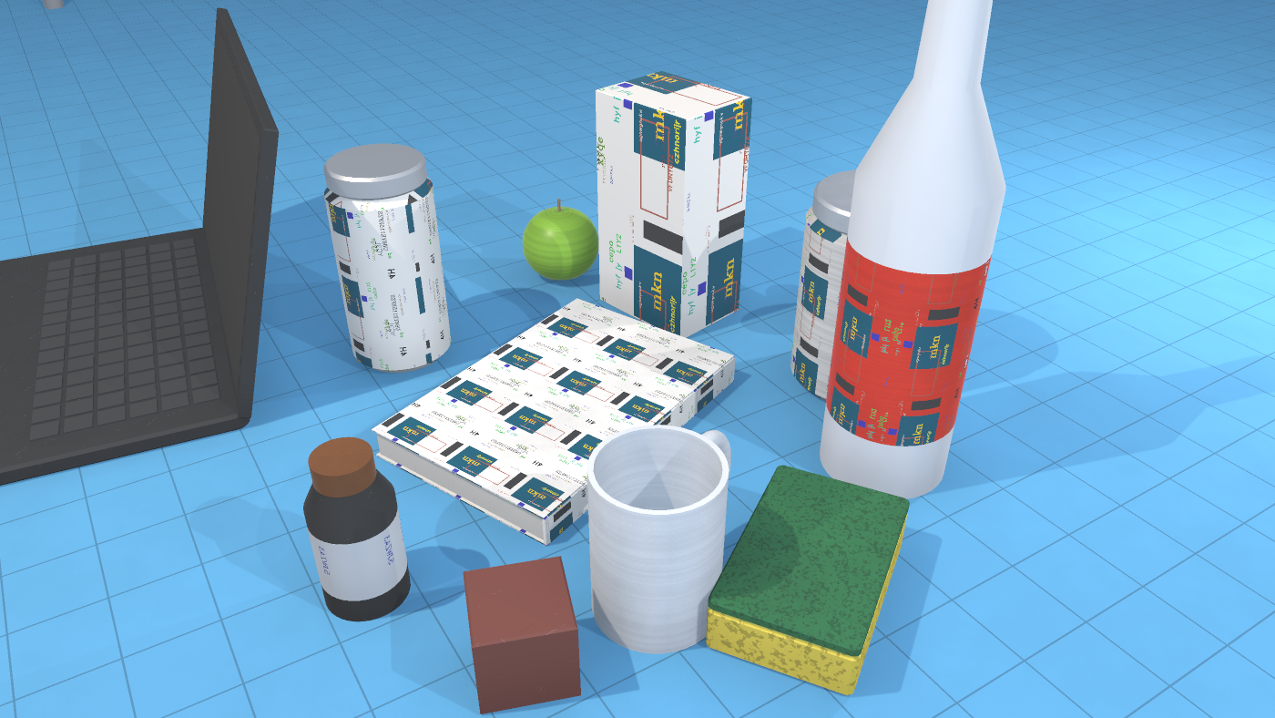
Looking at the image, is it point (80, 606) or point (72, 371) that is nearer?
point (80, 606)

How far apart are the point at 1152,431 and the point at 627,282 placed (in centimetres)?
37.4

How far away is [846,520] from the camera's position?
51.5cm

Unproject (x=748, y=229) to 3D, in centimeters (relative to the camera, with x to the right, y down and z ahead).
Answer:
(10.1, -11.8, 89.2)

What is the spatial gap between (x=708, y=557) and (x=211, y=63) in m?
1.17

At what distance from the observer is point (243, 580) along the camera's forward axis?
52.4cm

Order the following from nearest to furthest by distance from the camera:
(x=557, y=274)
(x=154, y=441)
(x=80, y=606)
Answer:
(x=80, y=606), (x=154, y=441), (x=557, y=274)

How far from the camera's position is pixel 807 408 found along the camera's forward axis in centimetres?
65.7

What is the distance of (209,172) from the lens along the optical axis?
2.685ft

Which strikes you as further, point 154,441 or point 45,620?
point 154,441

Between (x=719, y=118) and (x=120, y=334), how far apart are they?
456 millimetres

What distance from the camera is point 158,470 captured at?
0.60 meters

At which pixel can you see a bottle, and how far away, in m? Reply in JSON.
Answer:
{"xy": [355, 532], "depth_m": 0.469}

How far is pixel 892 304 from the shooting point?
513 mm

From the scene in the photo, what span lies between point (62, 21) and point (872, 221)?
59.19 inches

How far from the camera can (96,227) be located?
0.89 m

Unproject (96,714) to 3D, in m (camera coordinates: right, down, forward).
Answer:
(-0.249, 0.164, 0.453)

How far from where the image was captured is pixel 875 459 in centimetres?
56.7

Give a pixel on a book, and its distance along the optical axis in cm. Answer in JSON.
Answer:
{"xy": [550, 413], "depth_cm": 61.7}
